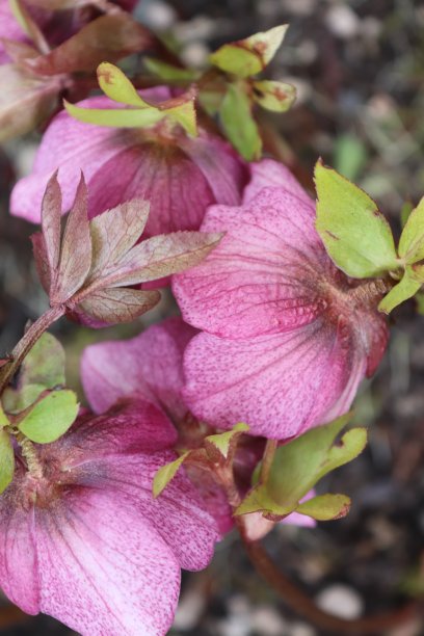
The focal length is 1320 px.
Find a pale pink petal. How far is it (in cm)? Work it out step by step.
Position in the image: (271, 379)
Endpoints: (186, 388), (363, 369)
Size in pixels = sqrt((363 - 186)^2 + (388 - 369)^2) = 178 px
True size: about 3.7 cm
Depth = focal length * true size / size in pixels = 1320 * 3.7 / 178 = 27.4 cm
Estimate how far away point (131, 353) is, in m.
0.310
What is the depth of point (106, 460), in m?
0.272
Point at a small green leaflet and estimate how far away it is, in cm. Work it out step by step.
Position in the image: (307, 472)
Endpoints: (237, 513), (363, 428)
Size in pixels = sqrt((363 - 237)^2 + (513 - 428)^2) = 152 px
True size: about 3.2 cm
Depth = focal length * true size / size in pixels = 1320 * 3.2 / 152 = 27.8 cm
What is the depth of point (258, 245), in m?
0.277
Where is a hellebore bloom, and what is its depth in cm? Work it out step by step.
Position in the image: (275, 316)
Endpoints: (263, 160), (286, 436)
Size in pixels = sqrt((286 - 263)^2 + (436 - 160)^2) = 277 px
True size: about 5.8 cm
Depth = focal length * true size / size in pixels = 1320 * 5.8 / 277 = 27.6 cm
